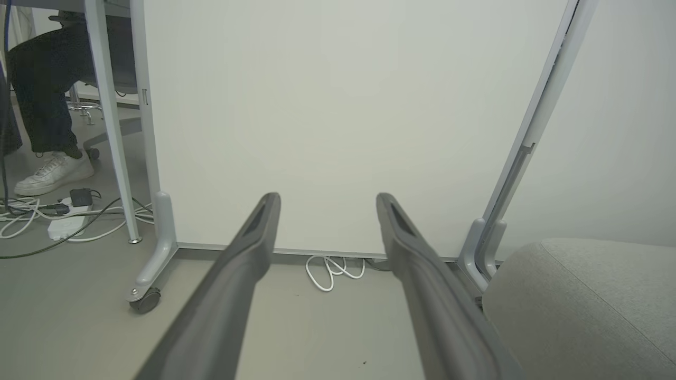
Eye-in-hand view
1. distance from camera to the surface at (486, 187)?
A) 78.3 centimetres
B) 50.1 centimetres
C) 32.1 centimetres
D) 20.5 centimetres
A
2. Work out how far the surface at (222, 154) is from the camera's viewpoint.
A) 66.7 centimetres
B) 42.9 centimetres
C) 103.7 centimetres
A
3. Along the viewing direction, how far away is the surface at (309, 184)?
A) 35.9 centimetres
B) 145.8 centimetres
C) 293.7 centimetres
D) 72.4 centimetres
D
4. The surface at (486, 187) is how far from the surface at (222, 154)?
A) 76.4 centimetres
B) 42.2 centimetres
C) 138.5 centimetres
A
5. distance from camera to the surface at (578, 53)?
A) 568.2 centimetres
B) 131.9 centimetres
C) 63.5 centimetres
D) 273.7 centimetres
C
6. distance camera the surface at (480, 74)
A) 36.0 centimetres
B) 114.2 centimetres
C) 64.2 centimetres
C
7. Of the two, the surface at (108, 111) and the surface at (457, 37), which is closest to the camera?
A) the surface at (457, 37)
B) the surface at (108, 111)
A
